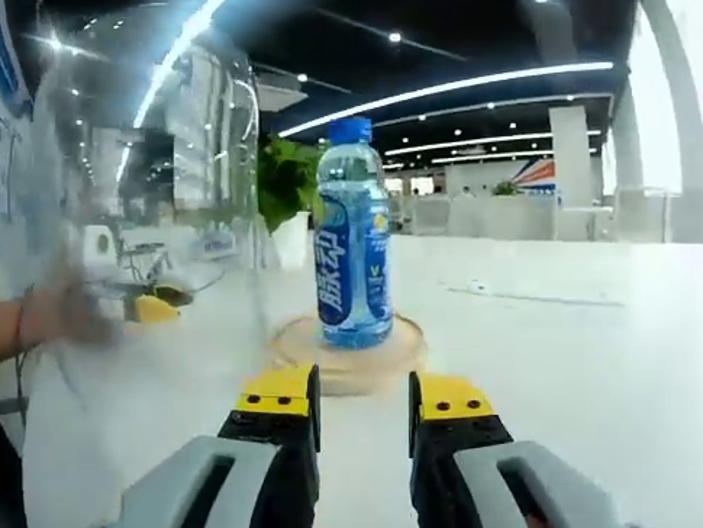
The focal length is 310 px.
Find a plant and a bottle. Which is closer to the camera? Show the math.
Plant: pixel (287, 164), depth ≈ 63.6 cm
Bottle: pixel (351, 203), depth ≈ 24.6 cm
Compare the depths: 24.6 < 63.6
Closer: bottle
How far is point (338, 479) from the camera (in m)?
0.12
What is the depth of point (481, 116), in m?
4.62
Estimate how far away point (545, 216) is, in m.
0.97
